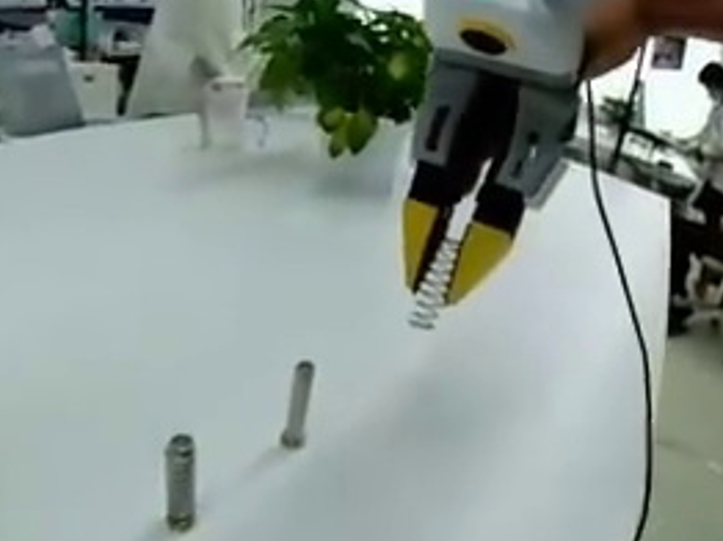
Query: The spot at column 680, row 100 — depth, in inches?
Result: Around 110.4in
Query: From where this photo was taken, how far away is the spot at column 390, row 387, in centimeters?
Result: Around 44.3cm
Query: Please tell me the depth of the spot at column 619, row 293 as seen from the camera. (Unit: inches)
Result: Around 30.0in
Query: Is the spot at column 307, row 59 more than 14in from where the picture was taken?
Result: Yes
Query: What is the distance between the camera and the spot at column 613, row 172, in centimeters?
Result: Around 288.5cm
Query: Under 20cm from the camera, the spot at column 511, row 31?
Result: No
